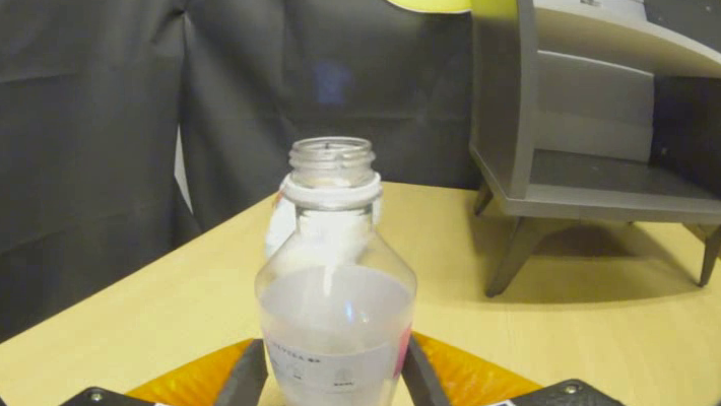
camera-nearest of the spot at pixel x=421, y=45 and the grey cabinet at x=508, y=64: the grey cabinet at x=508, y=64
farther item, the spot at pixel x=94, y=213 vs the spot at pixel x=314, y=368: the spot at pixel x=94, y=213
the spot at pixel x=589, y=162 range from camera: 435 mm
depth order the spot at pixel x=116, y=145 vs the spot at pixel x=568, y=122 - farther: the spot at pixel x=116, y=145
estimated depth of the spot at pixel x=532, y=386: 87 mm
